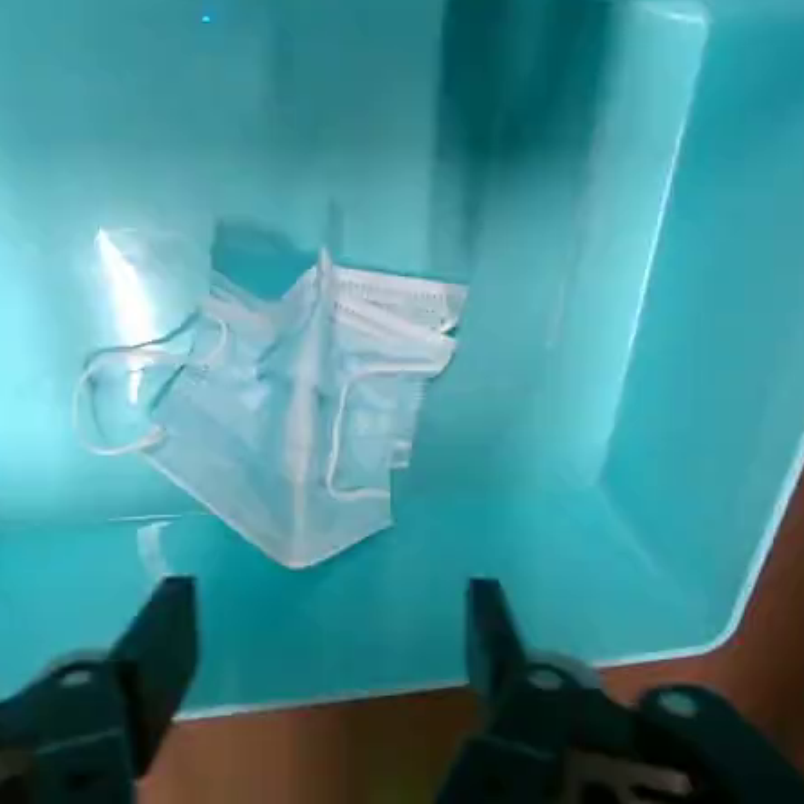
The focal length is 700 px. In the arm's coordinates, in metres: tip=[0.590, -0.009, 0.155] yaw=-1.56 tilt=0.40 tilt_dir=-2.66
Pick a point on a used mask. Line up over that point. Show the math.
Used mask: at (306, 396)
Going straight down, the gripper lands at: (293, 375)
Gap right in the image ~ 0.003 m
Gap up in the image ~ -0.006 m
Image right, in the arm's axes = (cos(yaw), sin(yaw)) = (cos(-1.56), sin(-1.56)) = (0.011, -1.000)
Image up, in the arm's axes = (-sin(yaw), cos(yaw)) = (1.000, 0.011)
Move = gap right * image right + gap up * image up = 0.003 * (0.011, -1.000) + (-0.006) * (1.000, 0.011) = (-0.006, -0.003) m
New position = tip + move = (0.590, -0.009) + (-0.006, -0.003) = (0.584, -0.012) m
Distance to move = sqrt((-0.006)**2 + (-0.003)**2) = 0.007 m
Already lined up (within 0.02 m)? 0.007 < 0.02, so yes
